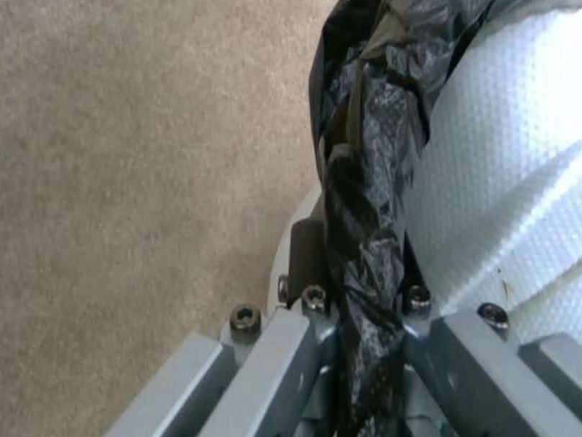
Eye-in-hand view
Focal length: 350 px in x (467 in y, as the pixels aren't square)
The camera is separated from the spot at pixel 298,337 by 8.2 centimetres.
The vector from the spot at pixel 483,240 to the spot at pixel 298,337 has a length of 9.5 centimetres.
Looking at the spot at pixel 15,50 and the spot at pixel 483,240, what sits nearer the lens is the spot at pixel 483,240.
